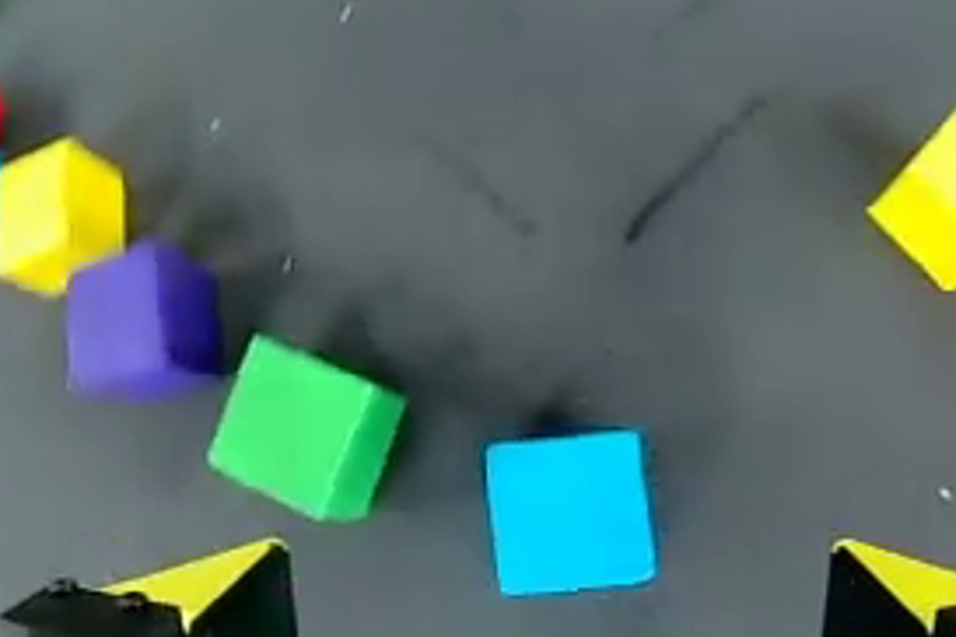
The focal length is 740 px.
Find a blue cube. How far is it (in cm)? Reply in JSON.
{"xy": [569, 509], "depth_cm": 13.4}
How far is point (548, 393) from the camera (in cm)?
17.1
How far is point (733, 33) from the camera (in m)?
0.194
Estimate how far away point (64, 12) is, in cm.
21.2
